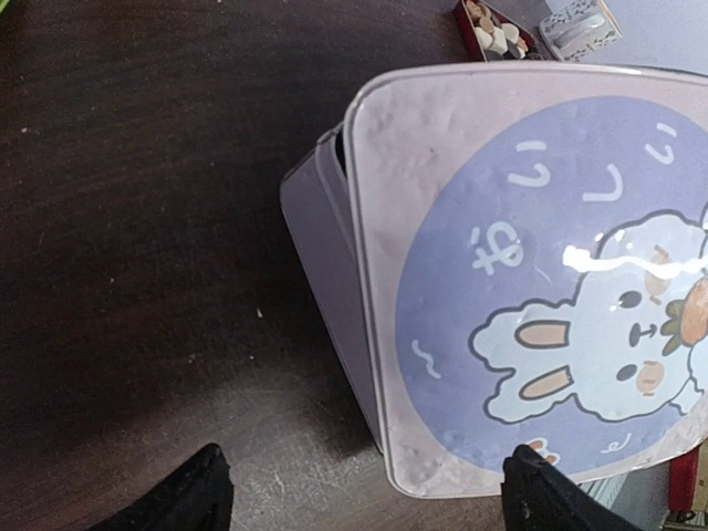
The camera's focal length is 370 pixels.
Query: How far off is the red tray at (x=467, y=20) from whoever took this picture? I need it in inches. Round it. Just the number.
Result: 12
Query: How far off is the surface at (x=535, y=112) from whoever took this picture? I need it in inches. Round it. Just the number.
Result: 4
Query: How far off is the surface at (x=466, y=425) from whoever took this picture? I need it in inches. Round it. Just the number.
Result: 5
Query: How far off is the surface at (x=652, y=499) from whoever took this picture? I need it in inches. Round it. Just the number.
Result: 19
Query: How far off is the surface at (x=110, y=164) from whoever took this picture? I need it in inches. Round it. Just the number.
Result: 6
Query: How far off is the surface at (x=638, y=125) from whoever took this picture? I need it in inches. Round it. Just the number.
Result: 4
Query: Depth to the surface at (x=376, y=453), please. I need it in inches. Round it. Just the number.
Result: 8
